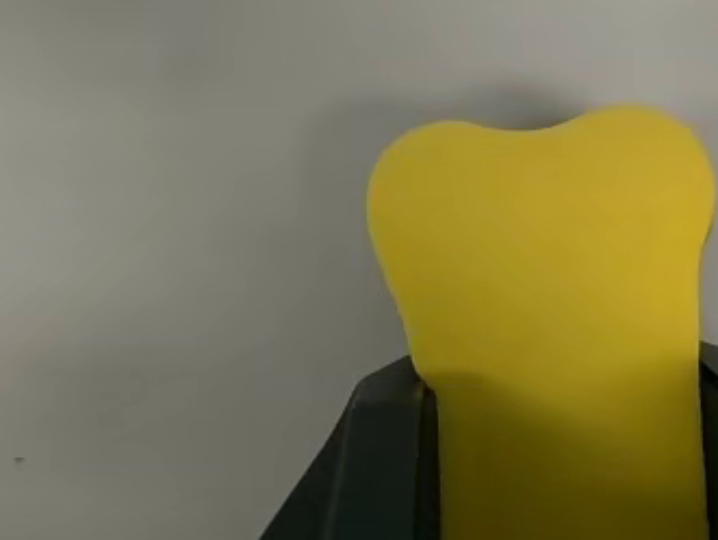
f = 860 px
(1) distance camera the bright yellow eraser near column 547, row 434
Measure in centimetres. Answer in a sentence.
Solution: The camera sees the bright yellow eraser near column 547, row 434 at a depth of 8.0 centimetres.
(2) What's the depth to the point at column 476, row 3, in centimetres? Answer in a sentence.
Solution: The camera is separated from the point at column 476, row 3 by 10.9 centimetres.
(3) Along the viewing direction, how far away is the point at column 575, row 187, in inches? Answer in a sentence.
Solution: Along the camera's viewing axis, the point at column 575, row 187 is 3.4 inches out.
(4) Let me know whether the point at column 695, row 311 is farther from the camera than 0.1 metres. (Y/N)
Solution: N
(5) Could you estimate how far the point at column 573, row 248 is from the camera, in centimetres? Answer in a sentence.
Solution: The range from the camera to the point at column 573, row 248 is 8.4 centimetres.
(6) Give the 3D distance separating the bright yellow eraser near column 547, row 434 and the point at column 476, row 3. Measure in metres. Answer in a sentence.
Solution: The distance of the bright yellow eraser near column 547, row 434 from the point at column 476, row 3 is about 0.057 metres.
